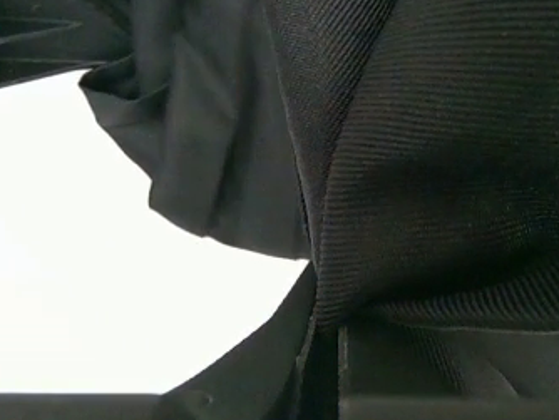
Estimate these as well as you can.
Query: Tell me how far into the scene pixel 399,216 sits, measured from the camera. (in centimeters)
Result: 10.5 cm.
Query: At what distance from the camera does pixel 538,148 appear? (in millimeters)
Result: 92 mm.
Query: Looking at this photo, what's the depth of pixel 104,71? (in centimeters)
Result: 29.4 cm.
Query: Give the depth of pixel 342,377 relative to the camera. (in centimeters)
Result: 8.4 cm.
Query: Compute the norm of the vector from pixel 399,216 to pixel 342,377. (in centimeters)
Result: 3.1 cm.
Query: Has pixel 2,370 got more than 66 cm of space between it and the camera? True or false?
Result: False.
